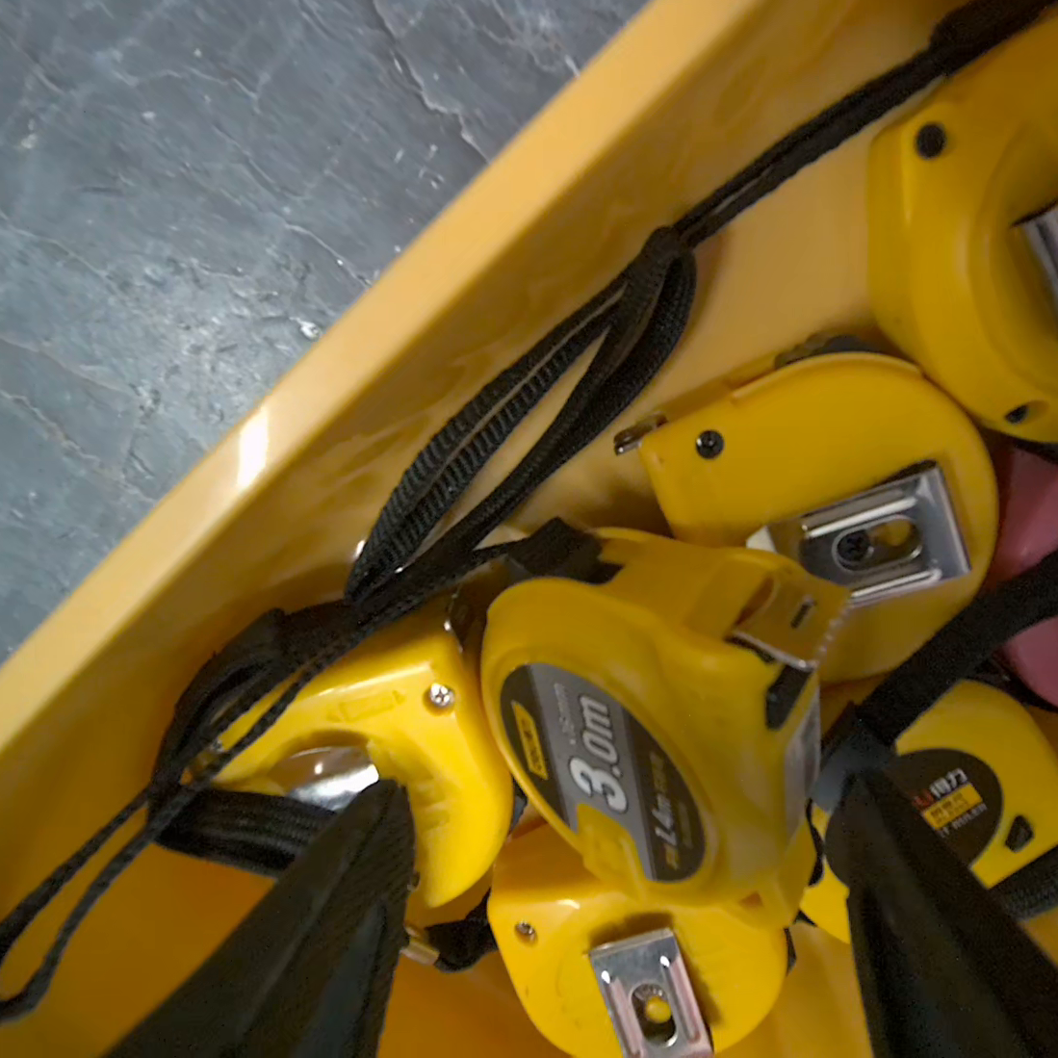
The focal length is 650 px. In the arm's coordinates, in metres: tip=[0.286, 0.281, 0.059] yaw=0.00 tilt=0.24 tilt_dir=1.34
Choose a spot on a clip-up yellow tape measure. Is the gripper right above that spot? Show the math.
Clip-up yellow tape measure: at (650, 662)
Going straight down, the gripper lands at: (623, 814)
Offset right in the image ≈ 0.003 m
Offset up in the image ≈ 0.025 m
Image right, in the arm's axes = (cos(yaw), sin(yaw)) = (cos(0.00), sin(0.00)) = (1.000, 0.000)
Image up, in the arm's axes = (-sin(yaw), cos(yaw)) = (0.000, 1.000)
Move = offset right · image right + offset up · image up = 0.003 · (1.000, 0.000) + 0.025 · (0.000, 1.000) = (0.003, 0.025) m
New position = tip + move = (0.286, 0.281) + (0.003, 0.025) = (0.289, 0.306) m
Distance to move = √(0.003² + 0.025²) = 0.025 m
Lined up (within 0.02 m)? 0.025 ≥ 0.02, so no
